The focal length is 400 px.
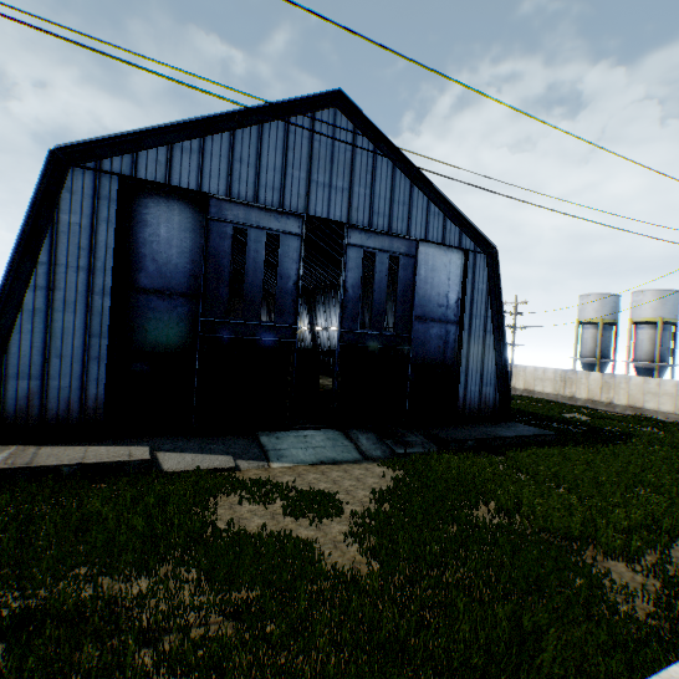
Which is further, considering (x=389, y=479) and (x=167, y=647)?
(x=389, y=479)

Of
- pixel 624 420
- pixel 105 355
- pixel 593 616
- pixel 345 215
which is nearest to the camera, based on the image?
pixel 593 616

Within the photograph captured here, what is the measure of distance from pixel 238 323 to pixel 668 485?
19176 millimetres

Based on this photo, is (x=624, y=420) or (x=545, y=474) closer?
(x=545, y=474)

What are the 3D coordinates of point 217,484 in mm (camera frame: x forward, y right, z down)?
(13088, -4098, 4801)

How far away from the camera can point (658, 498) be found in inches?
566

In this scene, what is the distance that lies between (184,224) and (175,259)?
1606 mm

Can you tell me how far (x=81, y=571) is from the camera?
8155 millimetres

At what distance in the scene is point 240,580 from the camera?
8330 mm

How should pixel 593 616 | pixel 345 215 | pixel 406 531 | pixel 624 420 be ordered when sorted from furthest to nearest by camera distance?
pixel 624 420, pixel 345 215, pixel 406 531, pixel 593 616

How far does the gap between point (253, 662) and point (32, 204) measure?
1634 cm

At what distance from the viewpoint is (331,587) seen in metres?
8.04

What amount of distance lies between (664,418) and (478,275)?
24.8m

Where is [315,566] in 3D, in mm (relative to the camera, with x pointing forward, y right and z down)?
(8760, -552, 5013)

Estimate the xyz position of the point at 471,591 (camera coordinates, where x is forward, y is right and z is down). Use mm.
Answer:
(8145, 2681, 5115)

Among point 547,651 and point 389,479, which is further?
point 389,479

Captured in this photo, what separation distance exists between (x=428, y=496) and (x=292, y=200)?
14371 millimetres

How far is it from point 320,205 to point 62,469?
15.4 m

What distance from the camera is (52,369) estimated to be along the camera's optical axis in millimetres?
14995

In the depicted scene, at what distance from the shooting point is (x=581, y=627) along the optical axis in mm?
7312

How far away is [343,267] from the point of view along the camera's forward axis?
2042 centimetres

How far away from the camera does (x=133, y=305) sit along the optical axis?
16648mm

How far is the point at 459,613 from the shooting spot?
7334 mm
